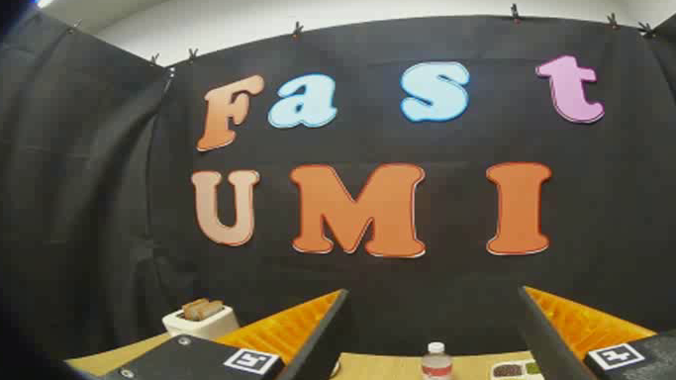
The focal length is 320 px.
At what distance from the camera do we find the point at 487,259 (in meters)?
0.704

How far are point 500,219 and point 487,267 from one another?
0.141 m

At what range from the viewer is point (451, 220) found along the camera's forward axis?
0.741 metres

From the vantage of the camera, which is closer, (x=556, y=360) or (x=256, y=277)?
(x=556, y=360)

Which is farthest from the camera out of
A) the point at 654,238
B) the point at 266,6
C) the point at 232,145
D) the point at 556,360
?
the point at 266,6

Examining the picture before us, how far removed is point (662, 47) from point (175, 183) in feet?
5.978

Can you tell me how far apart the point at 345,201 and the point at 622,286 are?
31.40 inches

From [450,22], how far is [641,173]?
771mm

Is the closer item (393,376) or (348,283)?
(393,376)

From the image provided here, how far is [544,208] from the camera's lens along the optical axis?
67.1 cm

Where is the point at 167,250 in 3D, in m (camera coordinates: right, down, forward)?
(-0.624, 0.242, 1.031)

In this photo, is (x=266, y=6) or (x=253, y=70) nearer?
(x=253, y=70)

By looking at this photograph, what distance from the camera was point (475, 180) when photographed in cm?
73.5

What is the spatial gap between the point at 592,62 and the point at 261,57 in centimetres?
107.1

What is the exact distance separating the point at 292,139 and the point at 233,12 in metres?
1.307

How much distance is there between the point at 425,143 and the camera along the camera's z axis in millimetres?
787

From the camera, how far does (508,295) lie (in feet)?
2.215

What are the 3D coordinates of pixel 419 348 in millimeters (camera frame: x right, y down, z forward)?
(182, 475, 730)

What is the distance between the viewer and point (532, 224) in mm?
676

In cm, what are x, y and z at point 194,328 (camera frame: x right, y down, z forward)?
(-36.7, 36.6, 65.7)

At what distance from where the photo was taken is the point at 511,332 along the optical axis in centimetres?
66.0

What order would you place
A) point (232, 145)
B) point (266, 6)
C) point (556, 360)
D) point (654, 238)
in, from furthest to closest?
point (266, 6)
point (232, 145)
point (654, 238)
point (556, 360)

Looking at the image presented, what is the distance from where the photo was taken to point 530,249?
672 mm
